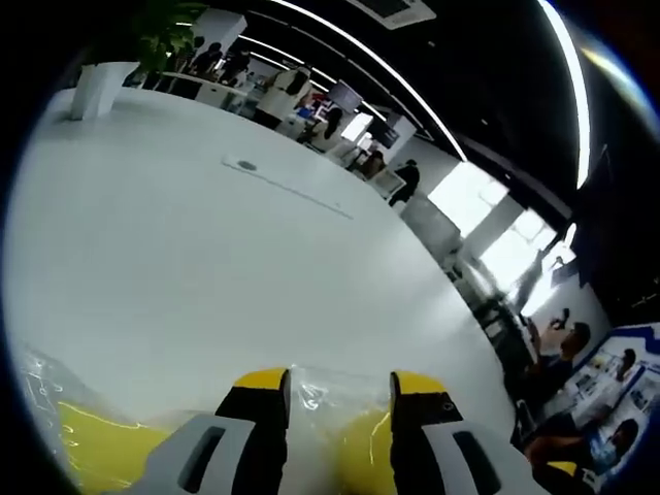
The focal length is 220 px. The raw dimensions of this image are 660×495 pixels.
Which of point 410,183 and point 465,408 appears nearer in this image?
point 465,408

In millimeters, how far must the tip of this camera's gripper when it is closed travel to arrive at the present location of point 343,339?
74

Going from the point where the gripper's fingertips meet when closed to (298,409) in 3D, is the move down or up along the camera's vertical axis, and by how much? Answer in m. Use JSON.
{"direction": "down", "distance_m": 0.042}

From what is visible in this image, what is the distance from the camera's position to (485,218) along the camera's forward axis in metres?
3.905

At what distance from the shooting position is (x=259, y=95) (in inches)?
74.96

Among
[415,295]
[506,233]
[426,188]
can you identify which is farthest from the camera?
[426,188]

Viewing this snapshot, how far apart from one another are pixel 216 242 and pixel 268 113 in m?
2.434

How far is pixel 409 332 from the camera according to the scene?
0.924ft

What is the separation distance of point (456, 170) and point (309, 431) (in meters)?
5.825

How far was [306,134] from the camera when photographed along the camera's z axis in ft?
8.095

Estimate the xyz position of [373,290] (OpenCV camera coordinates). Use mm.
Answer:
(45, 28, 303)

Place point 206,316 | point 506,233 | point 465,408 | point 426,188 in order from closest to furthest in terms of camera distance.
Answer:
point 206,316
point 465,408
point 506,233
point 426,188

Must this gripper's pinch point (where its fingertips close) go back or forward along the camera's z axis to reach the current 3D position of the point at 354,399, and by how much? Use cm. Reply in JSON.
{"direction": "forward", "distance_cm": 2.9}

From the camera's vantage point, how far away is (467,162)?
4251 millimetres

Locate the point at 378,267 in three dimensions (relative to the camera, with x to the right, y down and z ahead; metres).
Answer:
(0.064, -0.005, 0.368)

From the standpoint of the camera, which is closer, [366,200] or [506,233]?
[366,200]

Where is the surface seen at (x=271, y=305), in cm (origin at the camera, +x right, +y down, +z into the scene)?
(-5.8, 2.9, 17.4)

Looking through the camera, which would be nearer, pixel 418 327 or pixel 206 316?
pixel 206 316

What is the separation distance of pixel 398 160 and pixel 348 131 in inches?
71.78

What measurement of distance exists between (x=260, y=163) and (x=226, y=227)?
0.255m

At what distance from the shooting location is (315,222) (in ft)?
1.114

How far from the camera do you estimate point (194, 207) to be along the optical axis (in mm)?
186

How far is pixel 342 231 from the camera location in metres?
0.384

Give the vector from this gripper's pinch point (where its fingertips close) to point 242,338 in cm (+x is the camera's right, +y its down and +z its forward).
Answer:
(-6.5, -0.3, 1.1)

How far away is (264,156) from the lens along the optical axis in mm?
433

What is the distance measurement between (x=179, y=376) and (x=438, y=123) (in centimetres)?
506.1

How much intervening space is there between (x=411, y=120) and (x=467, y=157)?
1857 mm
